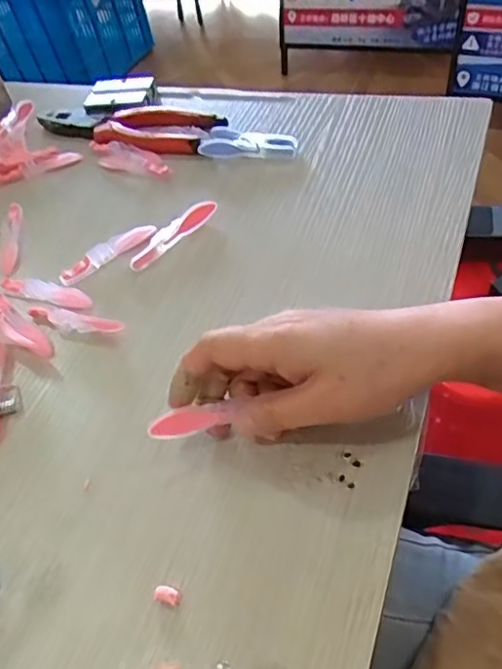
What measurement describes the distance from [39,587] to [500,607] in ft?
0.809

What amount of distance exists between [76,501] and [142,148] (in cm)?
32.2

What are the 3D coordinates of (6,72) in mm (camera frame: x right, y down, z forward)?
(-931, -997, 2247)

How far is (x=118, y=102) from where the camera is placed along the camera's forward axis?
0.567 m

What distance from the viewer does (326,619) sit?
0.263m

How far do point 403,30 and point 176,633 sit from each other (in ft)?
7.868

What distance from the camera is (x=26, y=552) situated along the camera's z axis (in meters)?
0.313

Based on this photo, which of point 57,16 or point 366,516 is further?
point 57,16

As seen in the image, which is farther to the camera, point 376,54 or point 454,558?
point 376,54

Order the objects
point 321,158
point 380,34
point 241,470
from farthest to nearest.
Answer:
point 380,34, point 321,158, point 241,470

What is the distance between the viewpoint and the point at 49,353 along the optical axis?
398mm

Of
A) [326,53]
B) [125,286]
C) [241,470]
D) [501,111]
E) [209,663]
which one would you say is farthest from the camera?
[326,53]

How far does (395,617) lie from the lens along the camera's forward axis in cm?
34.8

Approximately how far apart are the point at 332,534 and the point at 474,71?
198.1 cm

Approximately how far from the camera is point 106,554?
305 millimetres

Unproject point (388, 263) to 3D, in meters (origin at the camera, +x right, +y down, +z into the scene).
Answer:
(0.091, -0.047, 0.390)

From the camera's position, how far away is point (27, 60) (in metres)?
2.168

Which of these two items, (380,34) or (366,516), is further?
(380,34)

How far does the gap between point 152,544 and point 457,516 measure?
21.5 centimetres

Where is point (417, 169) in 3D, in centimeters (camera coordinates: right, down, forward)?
(12.5, -12.3, 44.0)

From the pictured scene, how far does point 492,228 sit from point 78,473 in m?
0.577

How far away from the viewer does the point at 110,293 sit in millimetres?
424

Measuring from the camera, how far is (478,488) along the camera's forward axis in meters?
0.406
